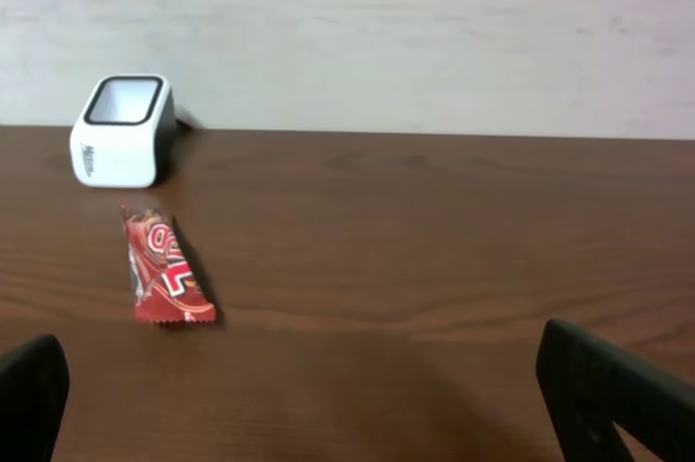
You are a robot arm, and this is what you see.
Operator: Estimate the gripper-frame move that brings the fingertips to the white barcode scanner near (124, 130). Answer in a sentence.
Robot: The gripper should go 16.6 cm to the left, 5.7 cm down and 37.3 cm forward.
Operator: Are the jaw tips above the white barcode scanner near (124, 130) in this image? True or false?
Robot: False.
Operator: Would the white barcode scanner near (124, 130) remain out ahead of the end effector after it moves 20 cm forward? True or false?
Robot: True
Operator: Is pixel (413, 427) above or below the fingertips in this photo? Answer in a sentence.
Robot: Pixel (413, 427) appears below the fingertips in the photo.
